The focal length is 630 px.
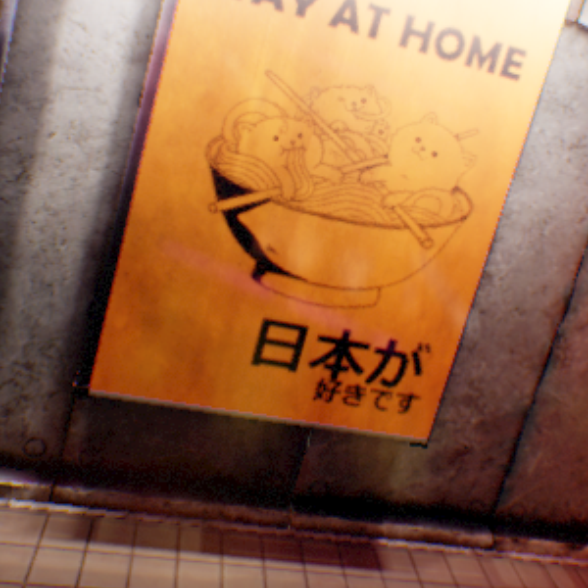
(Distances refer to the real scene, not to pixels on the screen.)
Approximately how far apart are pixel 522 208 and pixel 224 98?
284cm

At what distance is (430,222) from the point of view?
179 inches

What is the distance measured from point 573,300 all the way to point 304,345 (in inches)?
105

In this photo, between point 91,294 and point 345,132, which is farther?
point 91,294

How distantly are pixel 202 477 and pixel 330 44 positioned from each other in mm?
3897

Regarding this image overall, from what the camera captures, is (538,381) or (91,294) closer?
(91,294)

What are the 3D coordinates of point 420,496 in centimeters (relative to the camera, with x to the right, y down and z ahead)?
(121, 183, 634)

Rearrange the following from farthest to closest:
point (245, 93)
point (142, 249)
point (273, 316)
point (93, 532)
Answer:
point (93, 532), point (273, 316), point (142, 249), point (245, 93)

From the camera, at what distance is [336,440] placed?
5.97 m

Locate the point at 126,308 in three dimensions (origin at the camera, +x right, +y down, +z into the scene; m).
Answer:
(-1.15, 0.05, 4.53)

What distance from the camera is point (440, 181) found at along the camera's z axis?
4436 millimetres

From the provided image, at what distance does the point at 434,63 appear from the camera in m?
4.09

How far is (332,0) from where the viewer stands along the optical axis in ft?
12.6

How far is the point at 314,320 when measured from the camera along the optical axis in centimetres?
474

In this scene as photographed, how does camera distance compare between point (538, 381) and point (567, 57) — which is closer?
point (567, 57)

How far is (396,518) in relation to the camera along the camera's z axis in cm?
631

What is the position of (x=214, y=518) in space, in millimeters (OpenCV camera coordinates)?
(-660, 1845, 5945)

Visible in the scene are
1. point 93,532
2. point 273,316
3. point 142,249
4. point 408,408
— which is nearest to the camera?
point 142,249

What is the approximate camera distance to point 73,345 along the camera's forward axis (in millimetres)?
5323

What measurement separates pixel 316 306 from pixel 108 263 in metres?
1.49

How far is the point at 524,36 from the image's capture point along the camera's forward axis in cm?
409

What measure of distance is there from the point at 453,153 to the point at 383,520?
3.56m

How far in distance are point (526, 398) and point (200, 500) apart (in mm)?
3075
